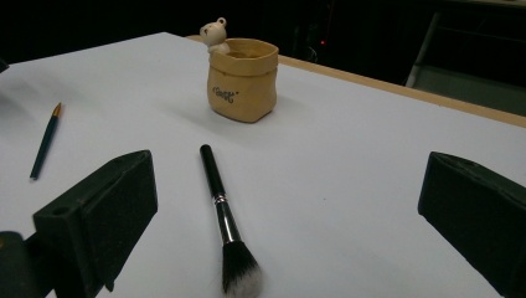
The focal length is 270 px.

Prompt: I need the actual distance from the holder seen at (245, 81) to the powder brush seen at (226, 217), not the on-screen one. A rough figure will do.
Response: 153 mm

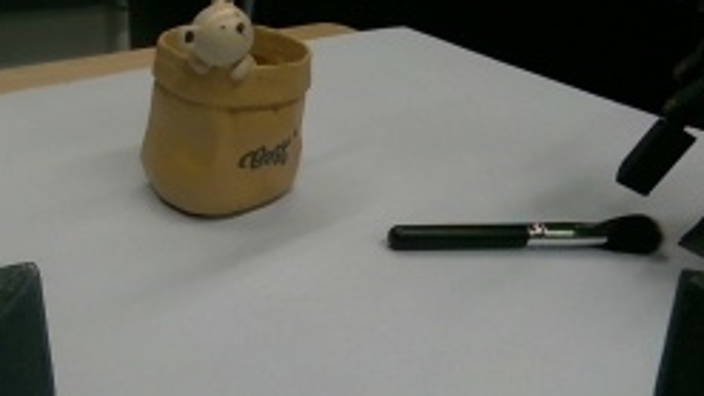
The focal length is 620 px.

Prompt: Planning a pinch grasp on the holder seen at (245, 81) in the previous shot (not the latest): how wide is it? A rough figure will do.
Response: 77 mm

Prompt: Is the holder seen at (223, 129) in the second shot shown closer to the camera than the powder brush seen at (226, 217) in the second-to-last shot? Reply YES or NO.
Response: NO

